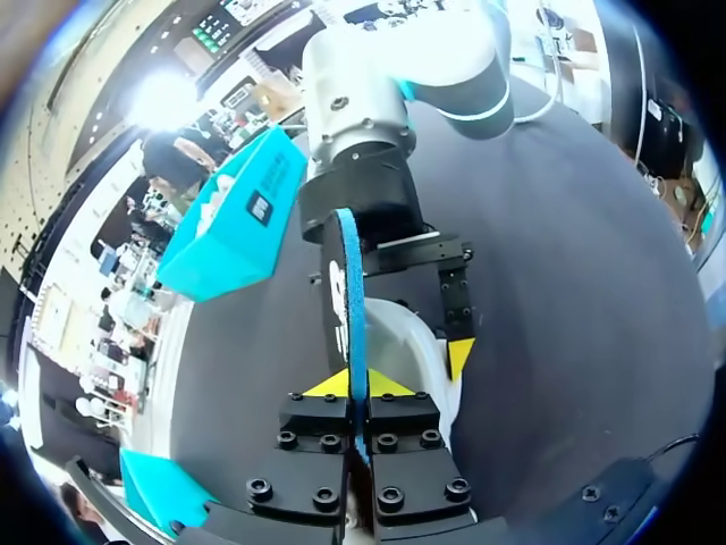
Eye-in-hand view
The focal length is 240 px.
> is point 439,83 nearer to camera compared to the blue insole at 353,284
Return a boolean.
false
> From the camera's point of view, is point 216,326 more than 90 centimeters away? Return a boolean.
false
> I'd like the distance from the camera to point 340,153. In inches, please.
6.6 inches
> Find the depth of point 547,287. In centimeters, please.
18.0 centimeters
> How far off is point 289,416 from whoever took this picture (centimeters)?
7.1 centimeters
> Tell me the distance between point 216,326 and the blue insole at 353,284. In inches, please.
17.3 inches
